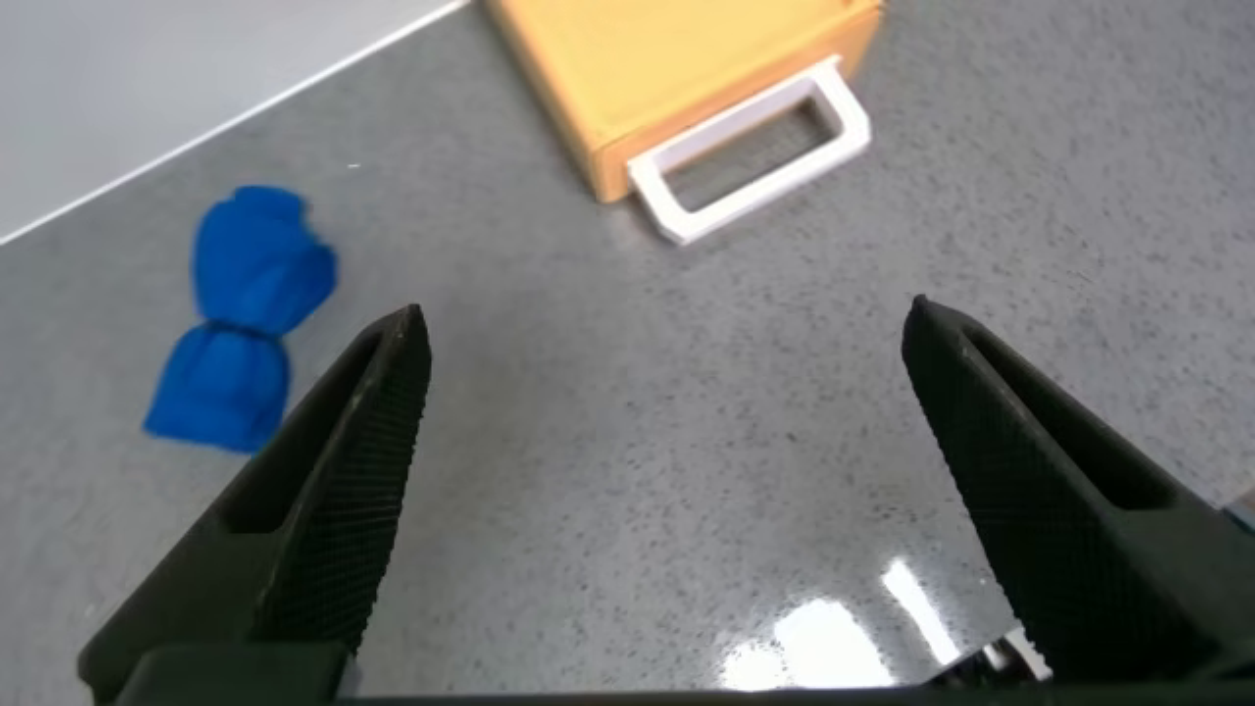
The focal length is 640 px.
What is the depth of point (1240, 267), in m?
0.396
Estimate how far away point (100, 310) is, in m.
0.457
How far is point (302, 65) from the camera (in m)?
0.466
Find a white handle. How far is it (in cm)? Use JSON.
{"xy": [816, 85], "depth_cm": 40.2}
